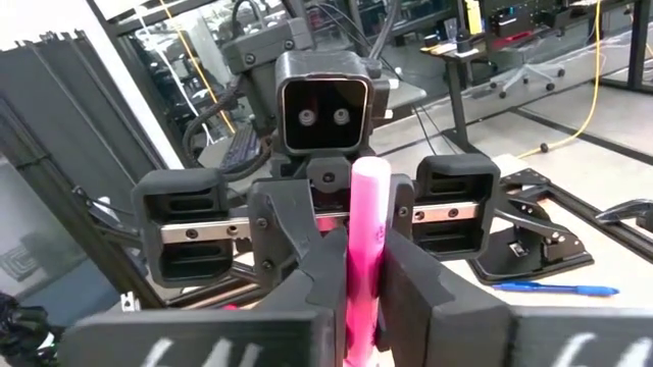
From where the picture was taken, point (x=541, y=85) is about 3.19 m away.
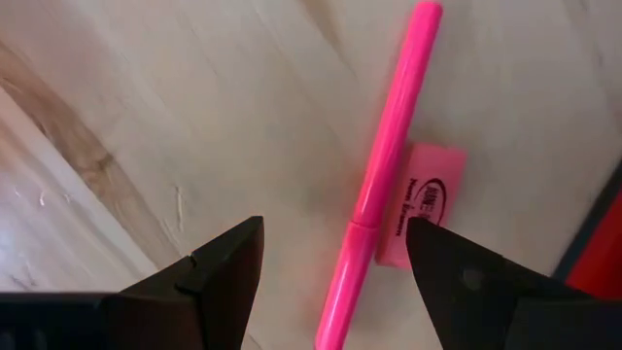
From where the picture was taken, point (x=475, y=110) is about 0.11 m away.
